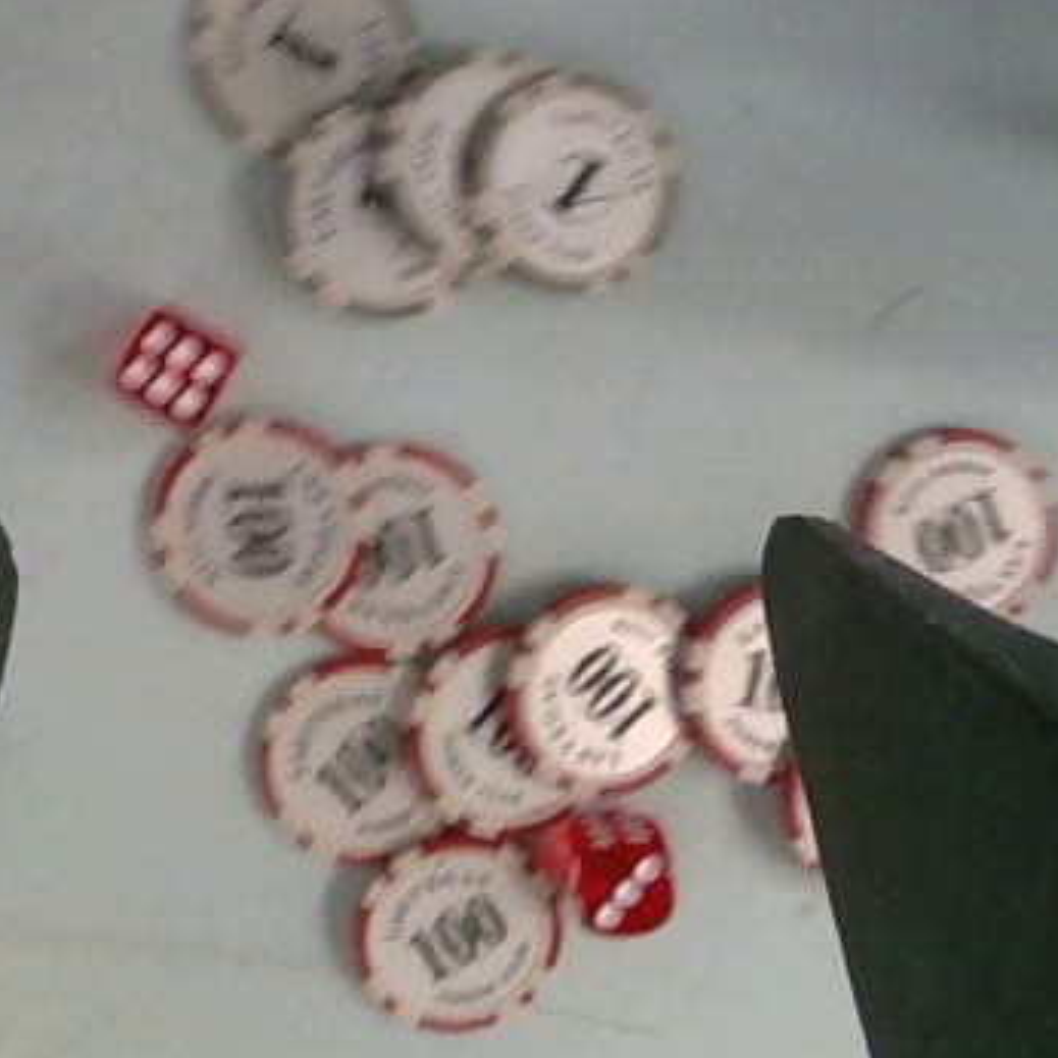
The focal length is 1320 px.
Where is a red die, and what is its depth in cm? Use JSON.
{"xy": [172, 371], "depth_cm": 22.8}
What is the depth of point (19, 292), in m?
0.24
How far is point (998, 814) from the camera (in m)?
0.09
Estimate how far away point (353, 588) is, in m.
0.24
